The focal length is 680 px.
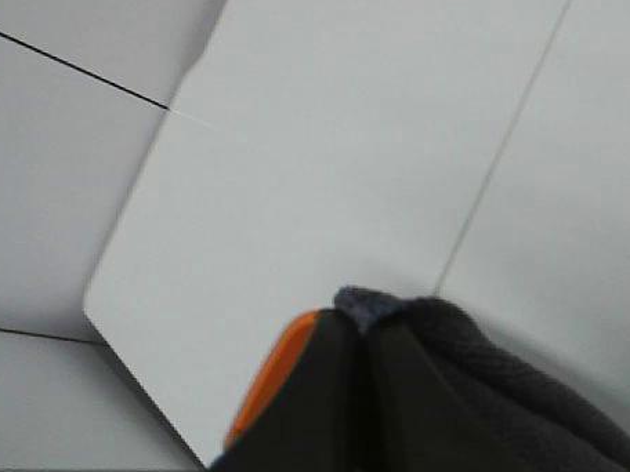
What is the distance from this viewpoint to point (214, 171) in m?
0.950

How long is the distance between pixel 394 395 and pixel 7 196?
1009mm

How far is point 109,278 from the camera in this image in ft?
3.497

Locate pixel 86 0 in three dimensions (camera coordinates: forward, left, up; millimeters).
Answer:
(944, 315, 326)

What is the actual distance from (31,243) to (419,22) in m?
0.657

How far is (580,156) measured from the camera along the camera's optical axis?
58.1 centimetres

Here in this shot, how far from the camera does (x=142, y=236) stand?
1031mm

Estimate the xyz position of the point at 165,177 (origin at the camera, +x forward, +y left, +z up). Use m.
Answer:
(1.030, 0.223, 0.088)

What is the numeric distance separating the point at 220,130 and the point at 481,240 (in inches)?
18.37

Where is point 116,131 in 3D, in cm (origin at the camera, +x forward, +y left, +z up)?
(104.7, 30.0, 15.9)

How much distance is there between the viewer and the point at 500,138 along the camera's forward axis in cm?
64.3

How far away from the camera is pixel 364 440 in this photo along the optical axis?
11.0cm

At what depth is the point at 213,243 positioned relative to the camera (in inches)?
35.95

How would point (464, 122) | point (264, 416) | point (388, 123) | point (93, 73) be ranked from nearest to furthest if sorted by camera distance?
point (264, 416), point (464, 122), point (388, 123), point (93, 73)

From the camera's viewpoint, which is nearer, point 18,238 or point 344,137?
point 344,137

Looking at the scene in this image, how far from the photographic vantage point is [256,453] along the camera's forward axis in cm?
7.7

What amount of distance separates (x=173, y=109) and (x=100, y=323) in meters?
0.339

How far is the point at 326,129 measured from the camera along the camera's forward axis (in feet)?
2.675

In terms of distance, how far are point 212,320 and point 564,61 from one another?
0.519m

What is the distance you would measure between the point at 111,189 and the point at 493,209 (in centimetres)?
66.1

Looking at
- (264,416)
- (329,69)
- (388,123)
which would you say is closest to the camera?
(264,416)

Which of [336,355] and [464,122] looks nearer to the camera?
[336,355]

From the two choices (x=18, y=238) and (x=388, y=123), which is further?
(x=18, y=238)
